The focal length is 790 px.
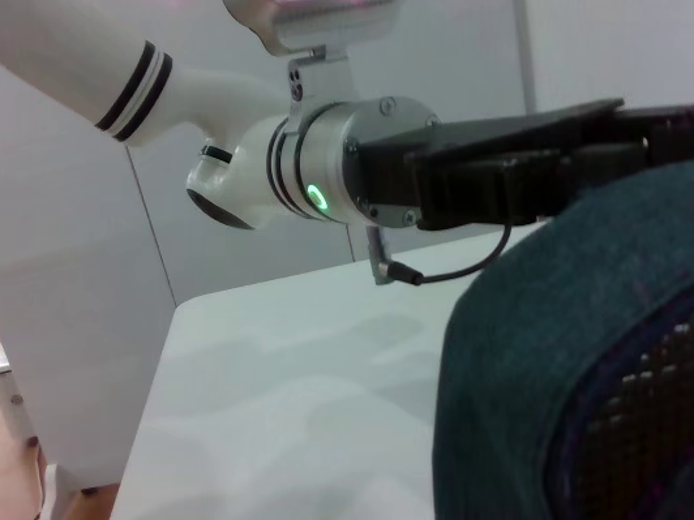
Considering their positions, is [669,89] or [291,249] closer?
[669,89]

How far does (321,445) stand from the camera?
0.486 metres

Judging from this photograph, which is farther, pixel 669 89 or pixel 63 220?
pixel 63 220

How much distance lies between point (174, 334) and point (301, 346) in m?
0.134

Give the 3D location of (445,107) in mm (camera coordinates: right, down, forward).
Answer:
(186, -289, 1501)

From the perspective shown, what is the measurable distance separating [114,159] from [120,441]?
26.35 inches

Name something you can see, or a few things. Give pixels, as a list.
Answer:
- blue bag (547, 357)

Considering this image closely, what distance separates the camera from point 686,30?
0.841 m

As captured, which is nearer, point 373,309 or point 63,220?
point 373,309

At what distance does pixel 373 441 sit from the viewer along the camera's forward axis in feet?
1.581

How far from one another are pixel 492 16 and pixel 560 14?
0.687 feet

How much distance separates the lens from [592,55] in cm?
115.1

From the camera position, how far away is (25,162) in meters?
1.590

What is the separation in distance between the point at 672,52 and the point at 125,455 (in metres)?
1.474

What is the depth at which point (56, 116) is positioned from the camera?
155.0 centimetres

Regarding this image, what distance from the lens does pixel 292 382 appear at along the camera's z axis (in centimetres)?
57.5

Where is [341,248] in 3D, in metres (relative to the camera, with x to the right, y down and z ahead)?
(-0.012, -0.025, 1.645)

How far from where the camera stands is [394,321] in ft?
2.149
